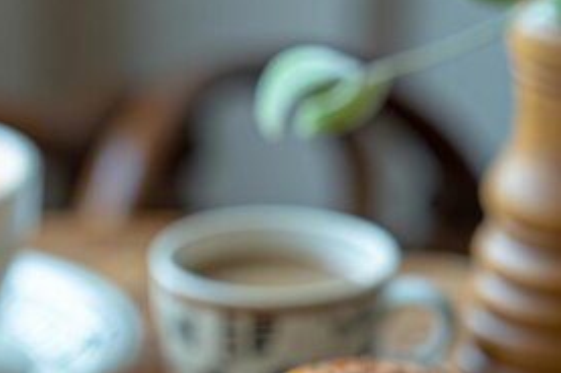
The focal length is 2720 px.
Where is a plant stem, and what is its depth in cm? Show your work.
Pixel: (436, 51)
Endpoints: (369, 76), (503, 25)
Span in pixels = √((503 − 369)² + (76 − 25)²) = 143 px
Actual span ≈ 4.0 cm
Distance from the camera = focal length × actual span / span in pixels = 2720 × 4.0 / 143 = 76.1 cm
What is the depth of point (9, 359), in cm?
82.9
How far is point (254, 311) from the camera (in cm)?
74.5
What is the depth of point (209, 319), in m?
0.750
